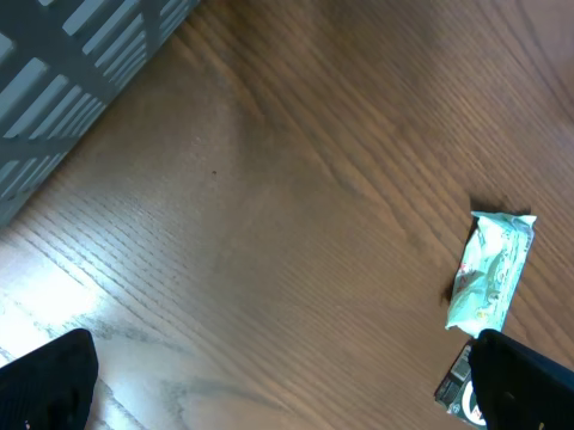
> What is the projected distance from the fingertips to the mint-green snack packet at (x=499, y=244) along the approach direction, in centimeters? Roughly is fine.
22 cm
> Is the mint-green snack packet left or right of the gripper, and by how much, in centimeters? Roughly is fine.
Right 19 cm
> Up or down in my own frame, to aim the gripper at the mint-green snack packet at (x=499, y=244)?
Down
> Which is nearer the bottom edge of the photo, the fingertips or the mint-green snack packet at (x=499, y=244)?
The fingertips
